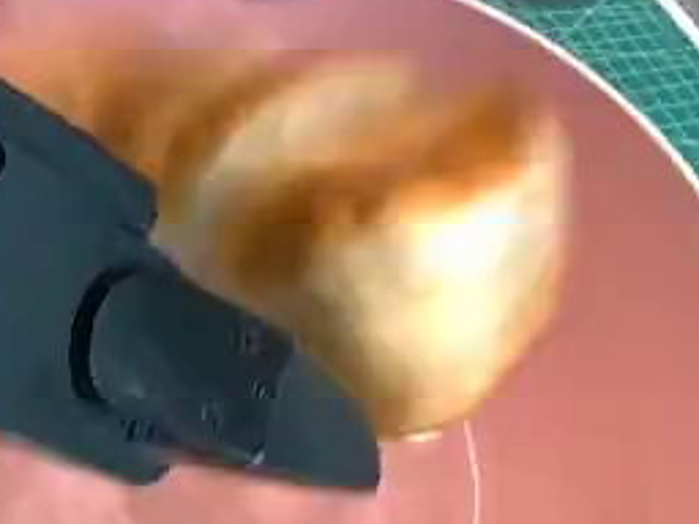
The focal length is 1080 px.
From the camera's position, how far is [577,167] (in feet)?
0.835

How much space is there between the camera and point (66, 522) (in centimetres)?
23.2

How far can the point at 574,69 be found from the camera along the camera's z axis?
253mm

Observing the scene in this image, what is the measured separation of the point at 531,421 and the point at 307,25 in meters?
0.112

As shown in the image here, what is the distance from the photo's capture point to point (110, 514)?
0.239 m

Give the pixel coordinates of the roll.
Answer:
(375, 203)

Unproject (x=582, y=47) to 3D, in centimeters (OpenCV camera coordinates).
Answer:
(9.2, -8.5, 41.4)

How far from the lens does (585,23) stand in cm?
42.6

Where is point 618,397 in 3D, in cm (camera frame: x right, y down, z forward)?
(6.0, 3.0, 24.2)

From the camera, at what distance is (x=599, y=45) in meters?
0.418

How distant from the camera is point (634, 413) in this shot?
0.236 metres

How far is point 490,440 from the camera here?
0.867ft
